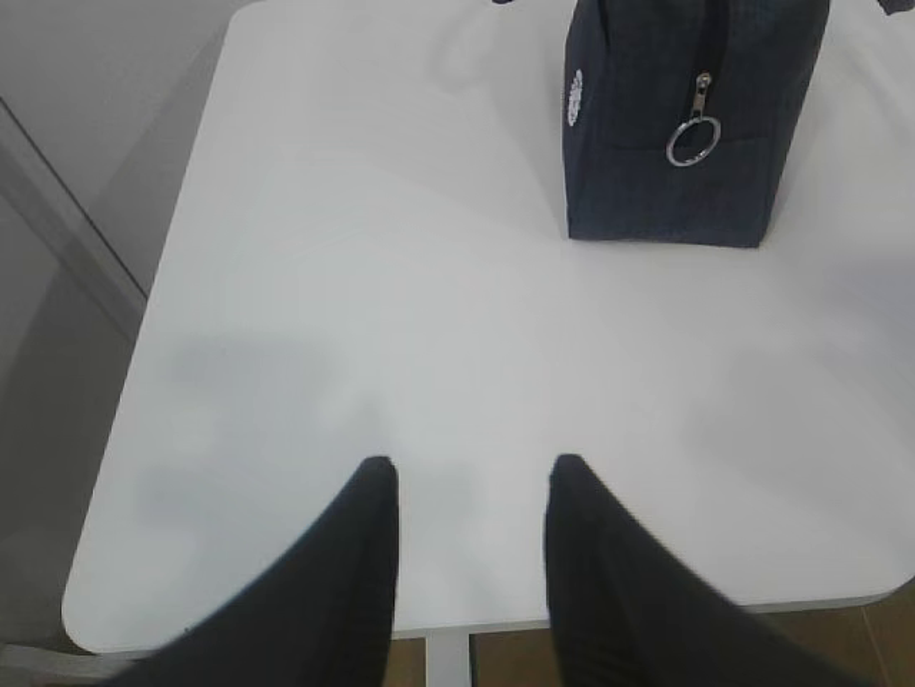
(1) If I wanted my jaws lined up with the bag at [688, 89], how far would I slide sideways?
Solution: Roughly 4.5 in right for the bag at [688, 89].
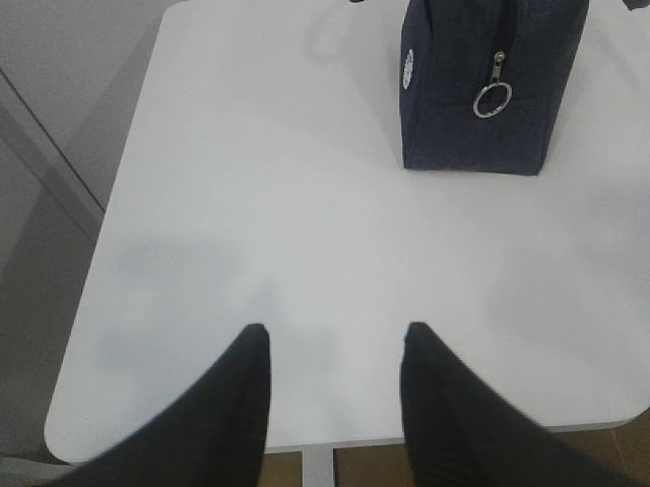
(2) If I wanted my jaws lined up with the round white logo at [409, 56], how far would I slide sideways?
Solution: Roughly 2.8 in right for the round white logo at [409, 56].
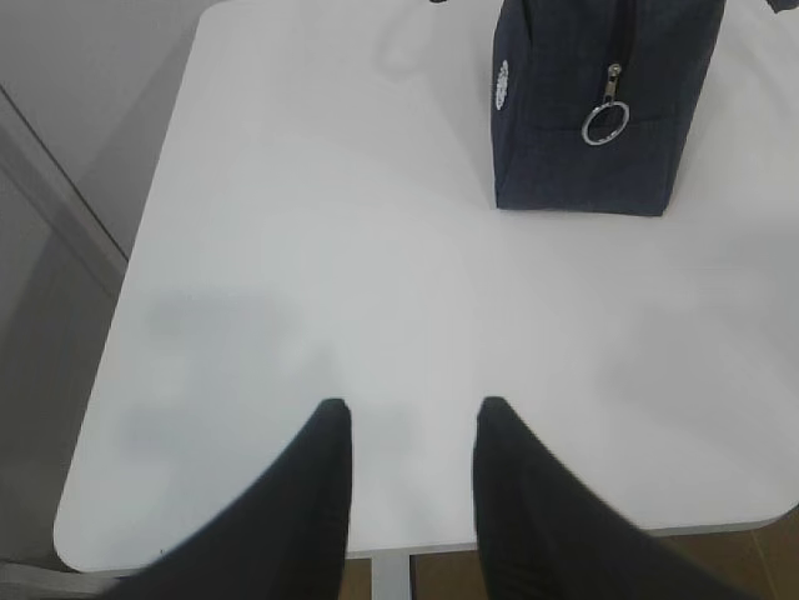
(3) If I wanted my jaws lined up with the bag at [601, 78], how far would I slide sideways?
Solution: Roughly 4.5 in right for the bag at [601, 78].
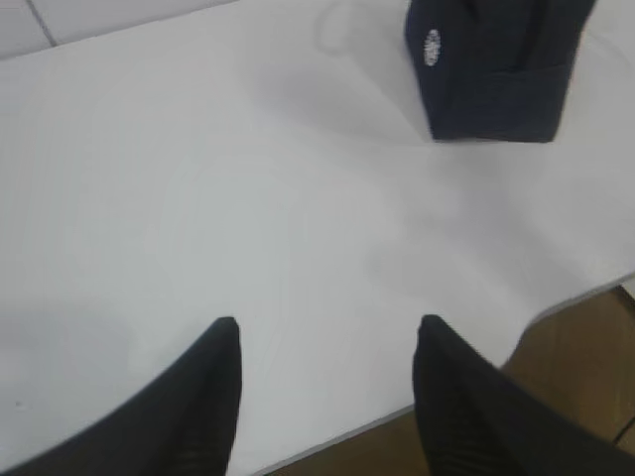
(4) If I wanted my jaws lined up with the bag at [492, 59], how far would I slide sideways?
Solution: Roughly 5.7 in right for the bag at [492, 59].
